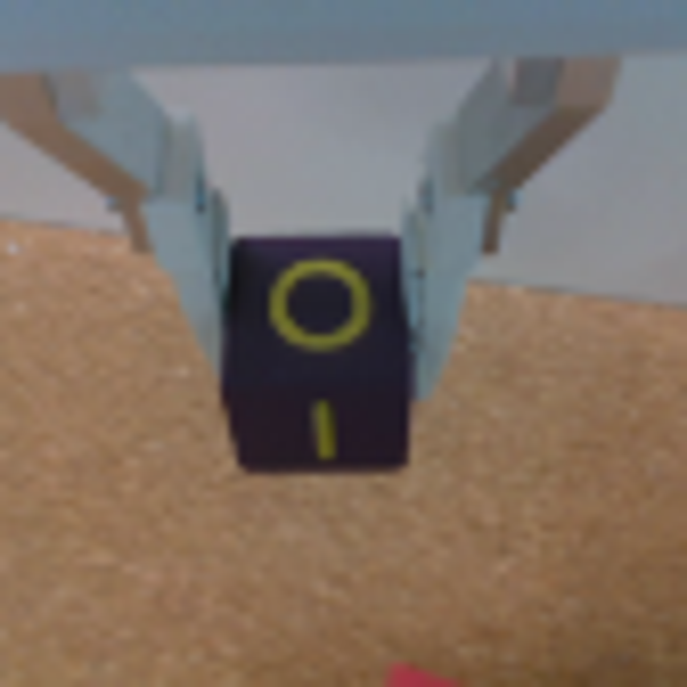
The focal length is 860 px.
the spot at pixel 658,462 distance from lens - 395 millimeters
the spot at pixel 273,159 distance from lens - 450 millimeters
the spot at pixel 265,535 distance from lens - 361 millimeters
